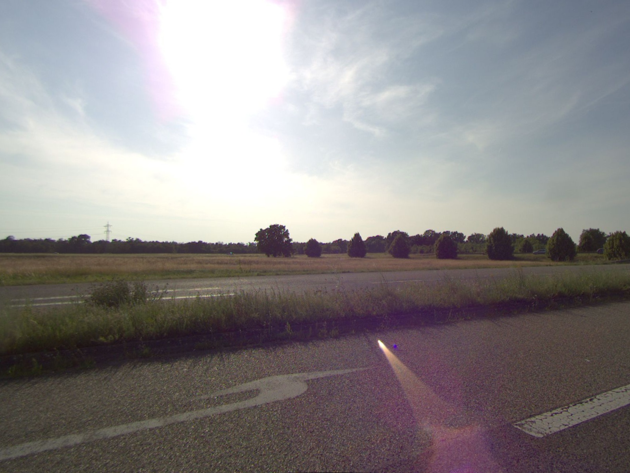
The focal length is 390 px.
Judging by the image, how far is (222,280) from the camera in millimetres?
13443

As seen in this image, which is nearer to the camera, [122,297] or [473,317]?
[122,297]

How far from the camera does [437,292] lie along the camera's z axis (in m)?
8.34

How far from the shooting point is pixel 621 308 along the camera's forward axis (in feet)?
27.8

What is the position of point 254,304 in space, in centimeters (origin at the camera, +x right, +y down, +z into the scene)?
(-101, 108, 648)

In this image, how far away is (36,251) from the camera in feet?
218

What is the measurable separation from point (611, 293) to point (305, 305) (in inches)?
369

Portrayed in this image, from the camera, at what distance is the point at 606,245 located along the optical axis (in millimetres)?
76240

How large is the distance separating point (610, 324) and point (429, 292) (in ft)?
10.8

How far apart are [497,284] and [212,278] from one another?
923 centimetres

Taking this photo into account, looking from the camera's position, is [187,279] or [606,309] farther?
[187,279]

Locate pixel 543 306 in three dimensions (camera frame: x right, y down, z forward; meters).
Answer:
(5.29, 1.54, 8.72)

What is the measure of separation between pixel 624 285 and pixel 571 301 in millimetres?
3708

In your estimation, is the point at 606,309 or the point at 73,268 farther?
the point at 73,268

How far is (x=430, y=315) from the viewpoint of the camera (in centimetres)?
732

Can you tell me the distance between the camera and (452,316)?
741cm

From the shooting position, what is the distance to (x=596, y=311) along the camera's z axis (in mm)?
8070

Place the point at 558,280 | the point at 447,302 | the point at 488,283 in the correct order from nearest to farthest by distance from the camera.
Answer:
the point at 447,302 → the point at 488,283 → the point at 558,280

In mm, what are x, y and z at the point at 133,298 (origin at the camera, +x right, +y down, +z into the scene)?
(-3091, 1008, 6750)

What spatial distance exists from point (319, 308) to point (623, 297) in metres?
9.00

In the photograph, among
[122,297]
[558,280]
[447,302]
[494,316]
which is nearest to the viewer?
[122,297]

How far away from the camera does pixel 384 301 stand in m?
7.43

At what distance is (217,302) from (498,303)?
19.9 ft
